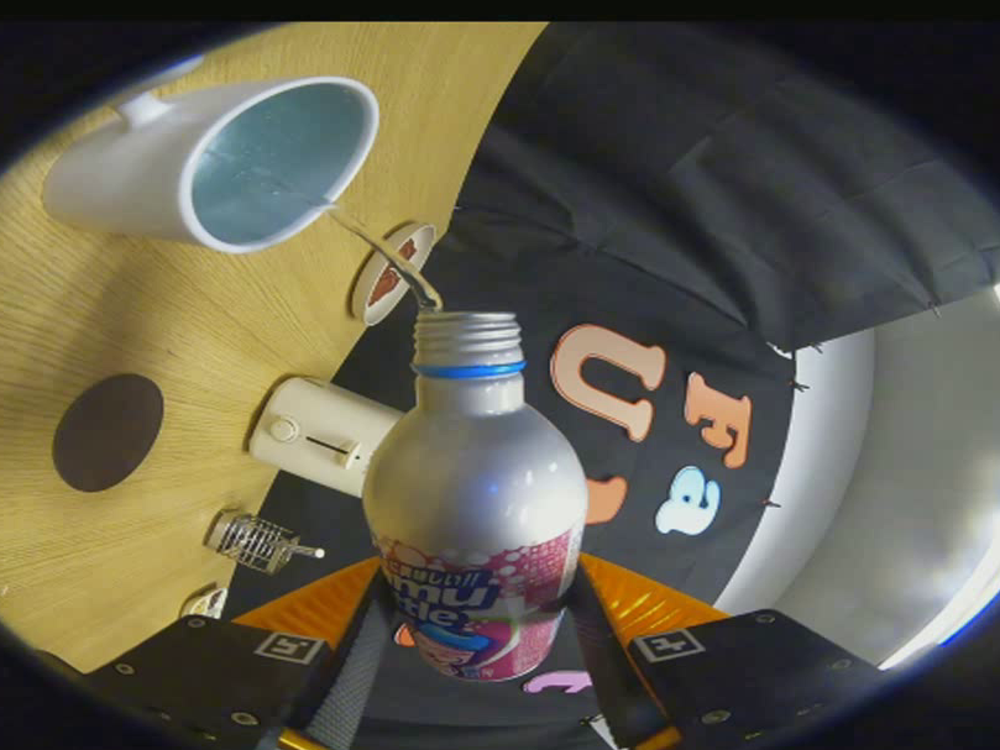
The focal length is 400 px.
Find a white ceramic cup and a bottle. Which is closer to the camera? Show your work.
White ceramic cup: at (181, 173), depth ≈ 5.7 cm
Bottle: at (477, 501), depth ≈ 9.3 cm
Depths: 5.7 < 9.3
Answer: white ceramic cup
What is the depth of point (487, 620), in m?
0.105
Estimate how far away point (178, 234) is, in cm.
7.6
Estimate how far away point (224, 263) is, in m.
0.205
